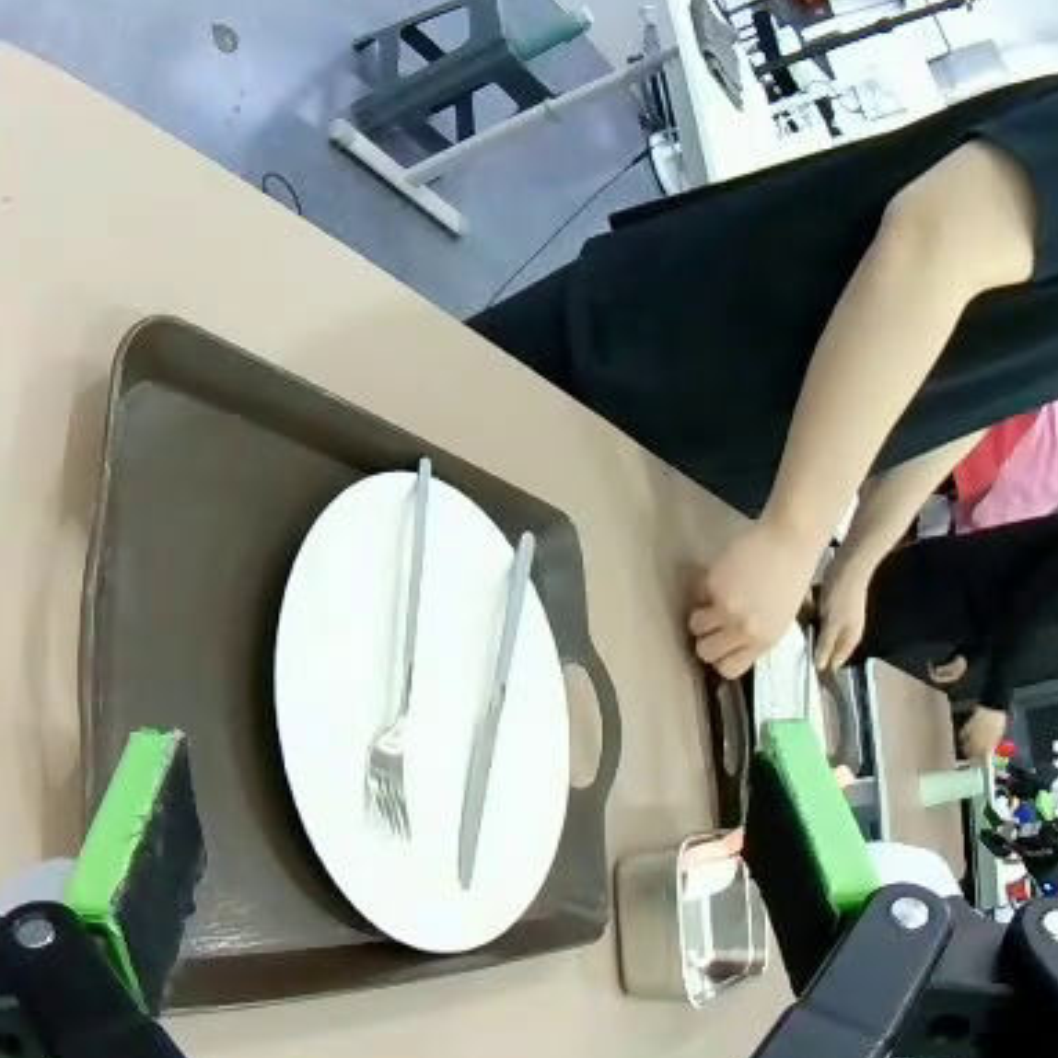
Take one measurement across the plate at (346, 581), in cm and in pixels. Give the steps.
Real span ≈ 25.3 cm
Opposite edges: (393, 472), (449, 952)
Apparent span = √((449 − 393)² + (952 − 472)²) = 483 px
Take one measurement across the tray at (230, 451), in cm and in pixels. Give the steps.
Real span ≈ 28.7 cm
Opposite edges: (341, 401), (359, 987)
Apparent span = √((359 − 341)² + (987 − 401)²) = 586 px
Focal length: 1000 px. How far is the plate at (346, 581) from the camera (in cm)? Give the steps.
Distance from the camera = focal length × real span ÷ apparent span = 1000 × 25.3 ÷ 483 = 52.4 cm
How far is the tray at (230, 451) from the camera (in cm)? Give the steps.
Distance from the camera = focal length × real span ÷ apparent span = 1000 × 28.7 ÷ 586 = 49.0 cm
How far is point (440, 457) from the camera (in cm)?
56.7
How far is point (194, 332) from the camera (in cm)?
43.4
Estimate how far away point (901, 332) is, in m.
0.71
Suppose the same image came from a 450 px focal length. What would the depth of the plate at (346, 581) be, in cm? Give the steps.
Distance from the camera = focal length × real span ÷ apparent span = 450 × 25.3 ÷ 483 = 23.6 cm
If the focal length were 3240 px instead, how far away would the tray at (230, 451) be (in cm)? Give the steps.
Distance from the camera = focal length × real span ÷ apparent span = 3240 × 28.7 ÷ 586 = 158.7 cm
